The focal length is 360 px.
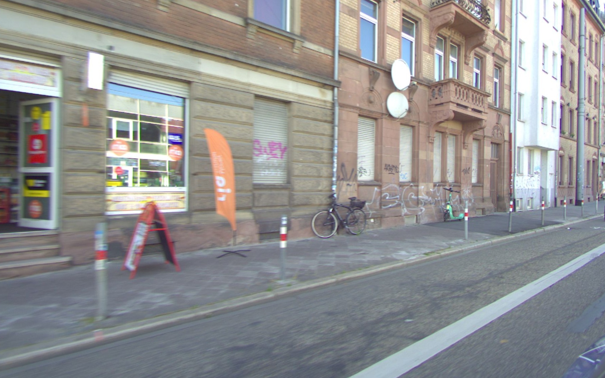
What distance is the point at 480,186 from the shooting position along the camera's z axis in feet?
51.4

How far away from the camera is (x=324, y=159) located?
9.40 metres

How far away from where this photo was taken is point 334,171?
30.9 ft

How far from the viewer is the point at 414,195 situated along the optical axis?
12355 millimetres

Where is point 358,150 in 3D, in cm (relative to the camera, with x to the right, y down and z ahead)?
(172, -114, 1079)

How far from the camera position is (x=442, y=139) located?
1384 centimetres

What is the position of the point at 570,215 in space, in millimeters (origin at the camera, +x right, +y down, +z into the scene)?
(12234, 1165, 16123)

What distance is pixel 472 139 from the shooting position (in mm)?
15279

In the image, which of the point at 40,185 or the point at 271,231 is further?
the point at 271,231

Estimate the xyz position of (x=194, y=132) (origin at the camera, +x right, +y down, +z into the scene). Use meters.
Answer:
(-2.18, -1.09, 7.13)

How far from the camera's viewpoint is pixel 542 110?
18623 millimetres

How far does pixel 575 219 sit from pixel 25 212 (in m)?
18.3

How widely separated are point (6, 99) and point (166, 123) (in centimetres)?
503

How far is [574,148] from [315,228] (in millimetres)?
24858

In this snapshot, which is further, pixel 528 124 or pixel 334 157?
pixel 528 124

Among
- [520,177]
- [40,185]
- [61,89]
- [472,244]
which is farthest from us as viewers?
[520,177]

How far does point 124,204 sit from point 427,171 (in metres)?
9.93

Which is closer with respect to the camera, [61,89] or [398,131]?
[61,89]

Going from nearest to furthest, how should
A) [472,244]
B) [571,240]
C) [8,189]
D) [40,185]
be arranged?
[40,185] < [8,189] < [472,244] < [571,240]

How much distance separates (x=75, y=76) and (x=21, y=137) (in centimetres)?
166

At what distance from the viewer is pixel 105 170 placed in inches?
255

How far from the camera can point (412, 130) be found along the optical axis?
12515 millimetres

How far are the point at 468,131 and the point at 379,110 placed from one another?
5.57 m
